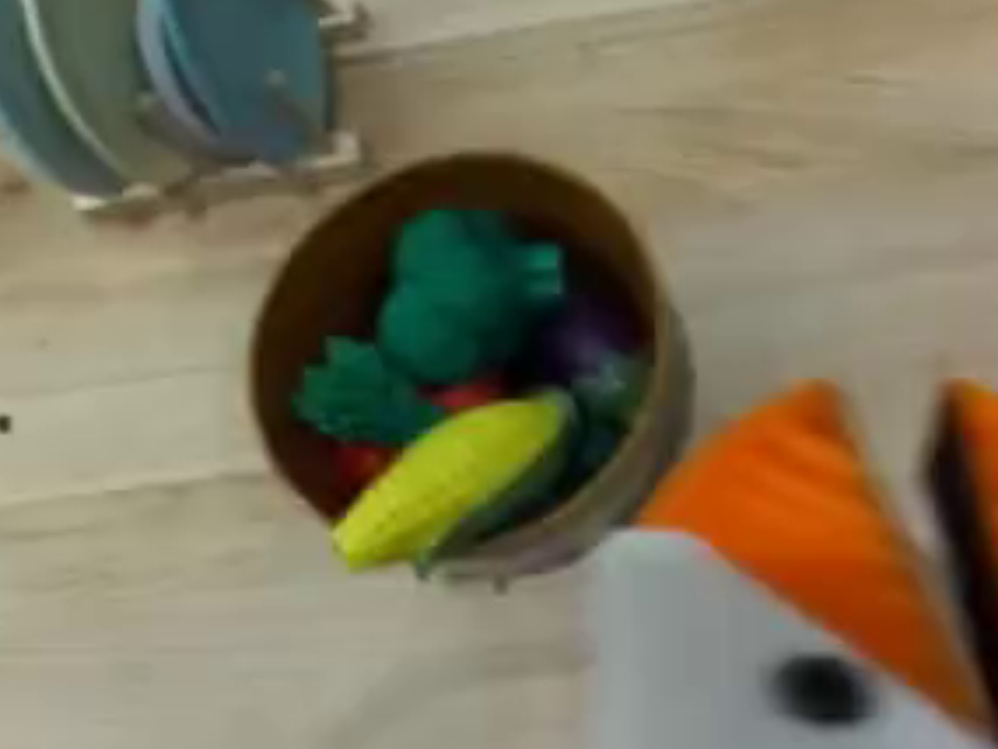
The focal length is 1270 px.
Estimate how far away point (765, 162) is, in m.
0.514
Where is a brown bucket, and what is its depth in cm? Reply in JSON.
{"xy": [477, 390], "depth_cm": 43.4}
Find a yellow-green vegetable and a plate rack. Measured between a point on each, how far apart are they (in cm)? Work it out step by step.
Yellow-green vegetable: at (449, 477), depth ≈ 37.8 cm
Plate rack: at (148, 29), depth ≈ 47.3 cm
Difference in the image plane ≈ 20.0 cm
Depth difference = 47.3 - 37.8 = 9.5 cm
Distance = sqrt(difference in the image plane^2 + depth difference^2) = sqrt(20.0^2 + 9.5^2) = 22.1 cm
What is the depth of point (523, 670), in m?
0.471
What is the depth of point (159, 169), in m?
0.503
